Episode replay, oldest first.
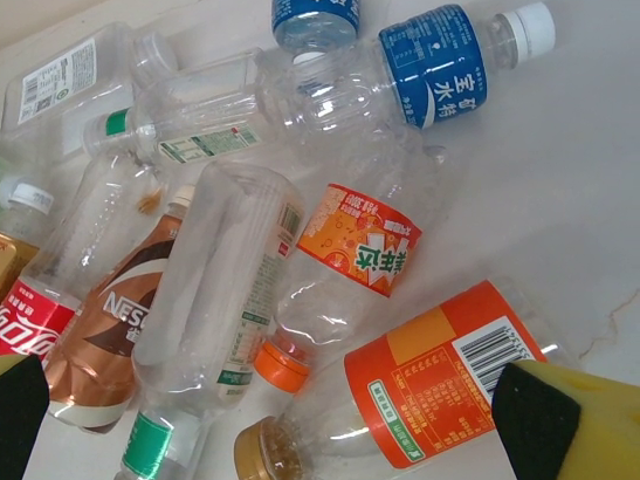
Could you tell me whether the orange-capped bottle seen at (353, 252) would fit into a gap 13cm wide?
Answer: yep
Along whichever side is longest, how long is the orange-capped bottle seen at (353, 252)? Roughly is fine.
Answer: 16cm
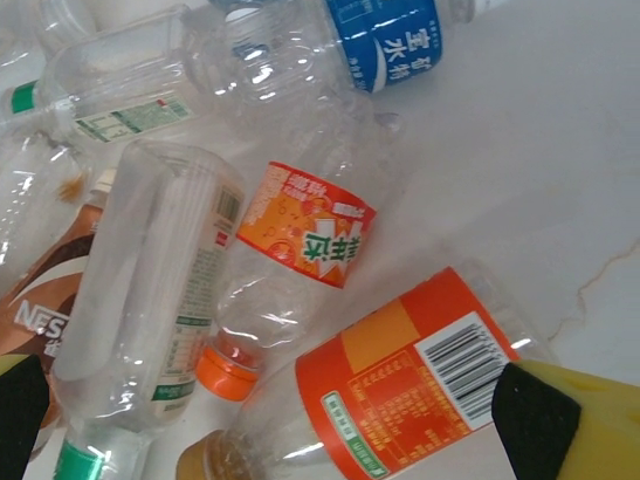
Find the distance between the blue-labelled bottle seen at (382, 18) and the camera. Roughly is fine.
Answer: 22cm
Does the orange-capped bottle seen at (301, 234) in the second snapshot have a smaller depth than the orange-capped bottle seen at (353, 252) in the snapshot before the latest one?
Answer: yep
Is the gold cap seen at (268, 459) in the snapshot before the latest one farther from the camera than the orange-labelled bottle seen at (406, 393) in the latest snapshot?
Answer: yep
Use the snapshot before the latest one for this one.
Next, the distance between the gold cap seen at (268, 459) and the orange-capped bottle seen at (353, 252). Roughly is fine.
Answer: 11cm
